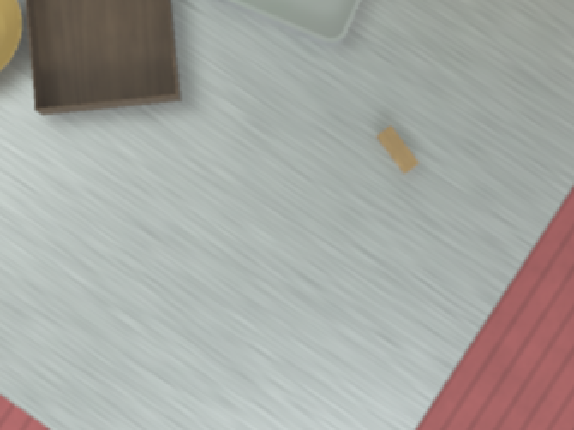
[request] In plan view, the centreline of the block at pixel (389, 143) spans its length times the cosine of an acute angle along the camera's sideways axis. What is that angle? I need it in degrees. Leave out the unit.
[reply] 54
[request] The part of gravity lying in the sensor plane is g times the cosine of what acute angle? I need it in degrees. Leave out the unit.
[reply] 88
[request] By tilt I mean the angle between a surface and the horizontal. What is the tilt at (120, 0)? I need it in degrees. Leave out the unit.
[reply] 0
